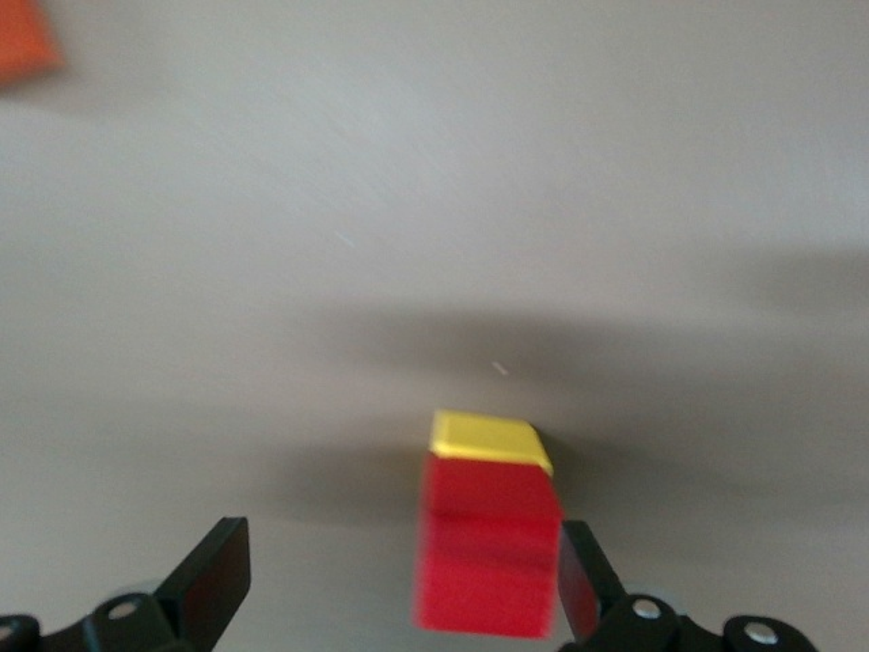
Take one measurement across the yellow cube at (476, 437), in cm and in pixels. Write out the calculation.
Physical size ≈ 5.3 cm
Edge pixels: (432, 430), (543, 449)
Size in pixels = √((543 - 432)² + (449 - 430)²) = 113 px
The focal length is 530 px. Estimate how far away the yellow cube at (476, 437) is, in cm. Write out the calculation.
Distance from the camera = focal length · physical size / size in pixels = 530 · 5.3 / 113 = 24.9 cm
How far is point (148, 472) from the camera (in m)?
0.285
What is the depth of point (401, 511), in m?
0.287
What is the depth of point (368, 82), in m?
0.247
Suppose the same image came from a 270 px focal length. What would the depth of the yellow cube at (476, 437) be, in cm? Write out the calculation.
Distance from the camera = focal length · physical size / size in pixels = 270 · 5.3 / 113 = 12.7 cm
